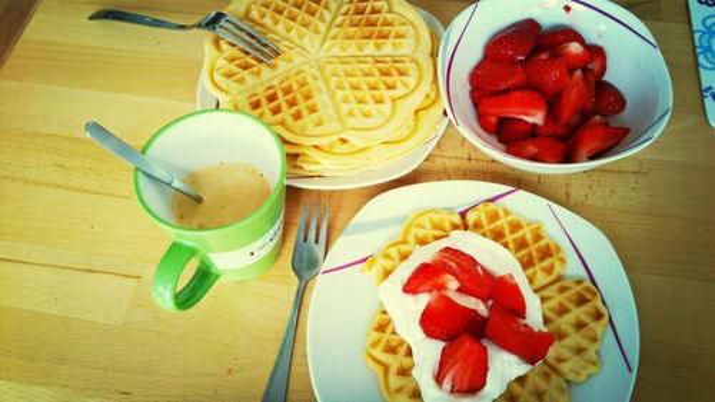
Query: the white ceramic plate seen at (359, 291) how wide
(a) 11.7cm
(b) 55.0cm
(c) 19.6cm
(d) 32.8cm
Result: c
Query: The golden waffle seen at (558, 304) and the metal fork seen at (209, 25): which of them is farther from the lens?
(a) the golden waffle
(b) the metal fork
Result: b
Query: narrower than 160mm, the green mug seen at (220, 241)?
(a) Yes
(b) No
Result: a
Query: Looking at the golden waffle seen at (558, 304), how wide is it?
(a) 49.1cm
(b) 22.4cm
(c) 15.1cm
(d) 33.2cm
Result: c
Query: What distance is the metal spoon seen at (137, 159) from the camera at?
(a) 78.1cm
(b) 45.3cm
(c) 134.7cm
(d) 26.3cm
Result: b
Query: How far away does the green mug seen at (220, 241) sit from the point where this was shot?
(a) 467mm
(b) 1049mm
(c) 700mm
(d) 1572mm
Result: a
